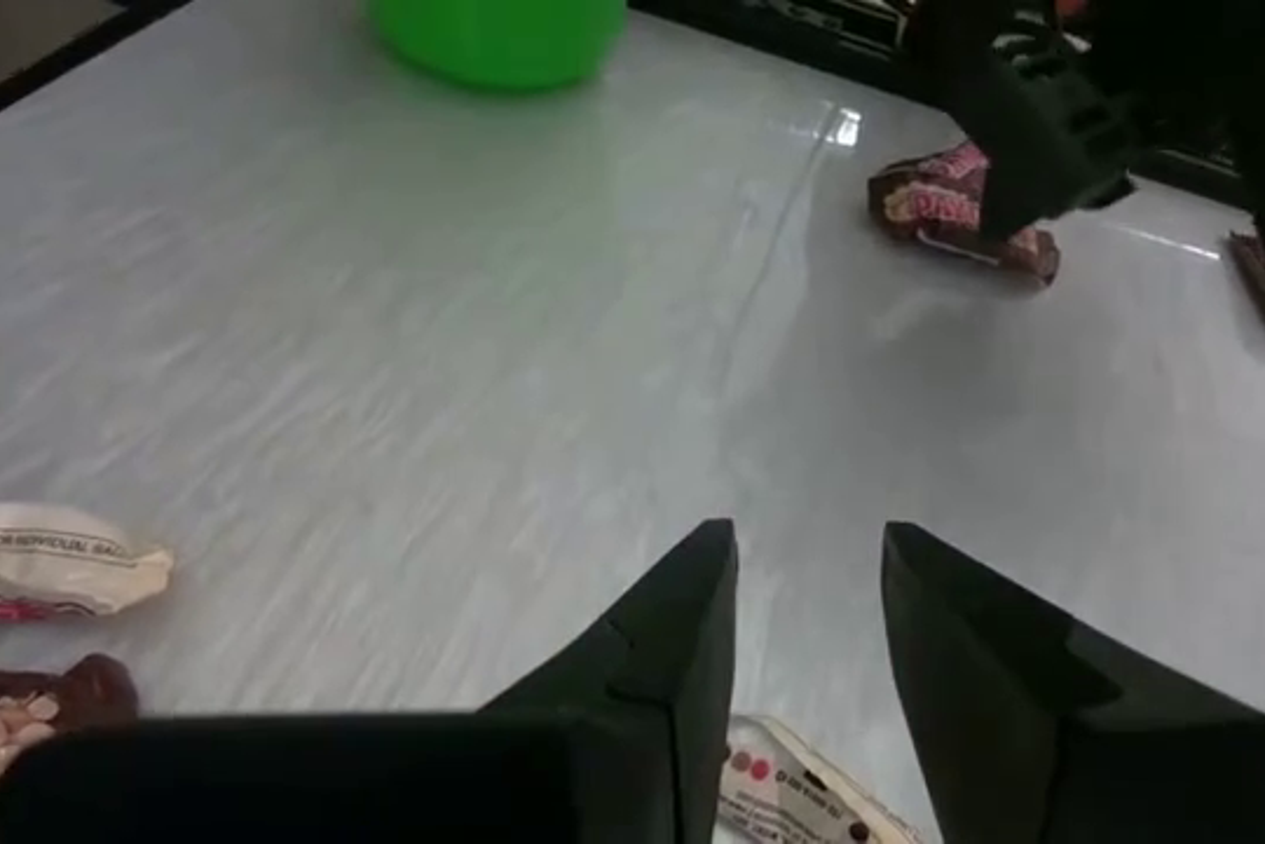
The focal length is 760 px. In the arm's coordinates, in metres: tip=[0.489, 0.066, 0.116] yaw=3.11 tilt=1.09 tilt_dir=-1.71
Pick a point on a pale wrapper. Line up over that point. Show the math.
Pale wrapper: at (795, 798)
Spot straight below the gripper: (691, 788)
Offset right in the picture ≈ 0.023 m
Offset up in the picture ≈ -0.004 m
Picture right, in the arm's axes = (cos(yaw), sin(yaw)) = (cos(3.11), sin(3.11)) = (-1.000, 0.032)
Picture up, in the arm's axes = (-sin(yaw), cos(yaw)) = (-0.032, -1.000)
Move = offset right * picture right + offset up * picture up = 0.023 * (-1.000, 0.032) + (-0.004) * (-0.032, -1.000) = (-0.023, 0.005) m
Goal = tip + move = (0.489, 0.066) + (-0.023, 0.005) = (0.466, 0.071) m
Length of the move = sqrt((-0.023)^2 + 0.005^2) = 0.024 m
Lined up before the move (within 0.02 m)? 0.024 >= 0.02, so no
